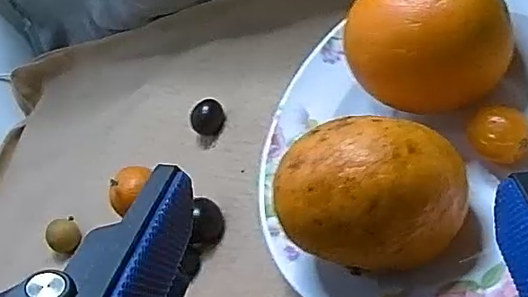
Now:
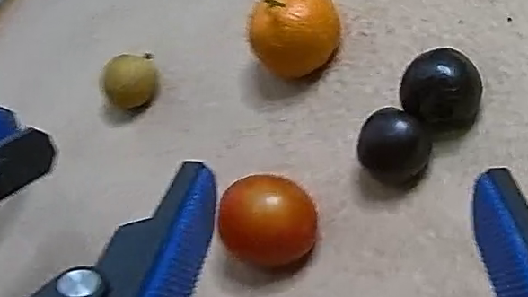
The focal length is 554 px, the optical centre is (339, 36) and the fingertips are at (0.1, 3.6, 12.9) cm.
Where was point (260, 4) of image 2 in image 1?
[110, 185]
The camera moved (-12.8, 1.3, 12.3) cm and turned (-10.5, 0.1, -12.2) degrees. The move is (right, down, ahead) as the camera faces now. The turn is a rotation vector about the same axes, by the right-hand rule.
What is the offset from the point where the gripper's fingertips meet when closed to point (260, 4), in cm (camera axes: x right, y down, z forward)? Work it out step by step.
Match in image 1: (110, 185)
Lens distortion: too large to triangulate
Estimated depth ~ 21.4 cm
Right of the camera = (x - centre x) * depth / focal length = (260 - 339) * 21.4 / 554 = -3.1 cm
Down from the camera = (y - centre y) * depth / focal length = (4 - 36) * 21.4 / 554 = -1.2 cm
Offset = (right, down, depth) - fingertips = (-3.1, -1.2, 21.4) - (0.1, 3.6, 12.9) = (-3.2, -4.8, 8.5) cm
Would closing now pinch that exact spot? no
